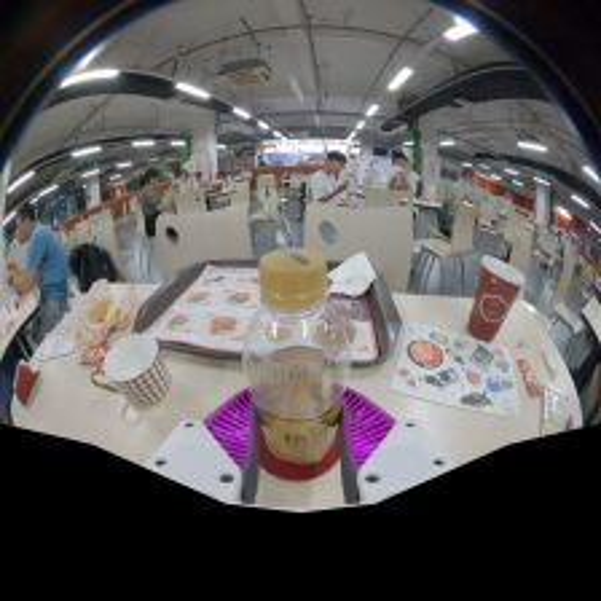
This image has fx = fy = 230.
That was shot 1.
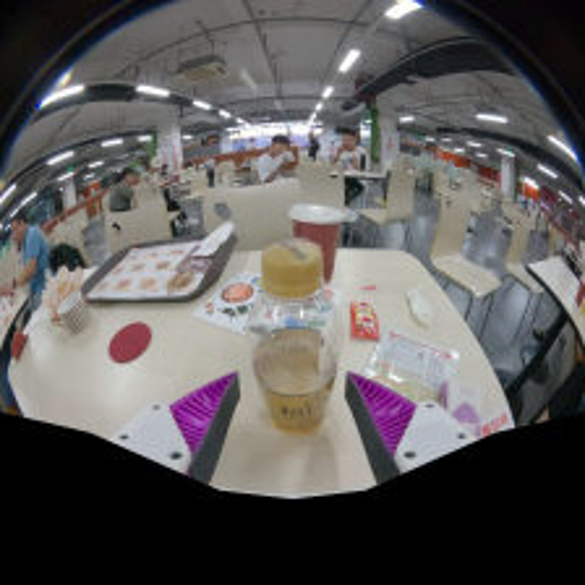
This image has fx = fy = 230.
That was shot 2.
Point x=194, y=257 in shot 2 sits 19.7 inches from the camera.
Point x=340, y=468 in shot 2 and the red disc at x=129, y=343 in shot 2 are 13.5 inches apart.
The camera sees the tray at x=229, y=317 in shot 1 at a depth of 14.2 inches.
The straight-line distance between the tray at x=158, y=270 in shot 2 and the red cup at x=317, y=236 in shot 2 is 14.6 inches.
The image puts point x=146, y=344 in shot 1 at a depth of 9.2 inches.
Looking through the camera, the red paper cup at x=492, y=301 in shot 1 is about 10.5 inches away.
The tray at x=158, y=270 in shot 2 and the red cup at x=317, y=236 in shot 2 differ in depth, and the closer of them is the red cup.
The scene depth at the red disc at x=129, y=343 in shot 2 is 11.3 inches.
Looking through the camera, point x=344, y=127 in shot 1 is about 228.4 inches away.
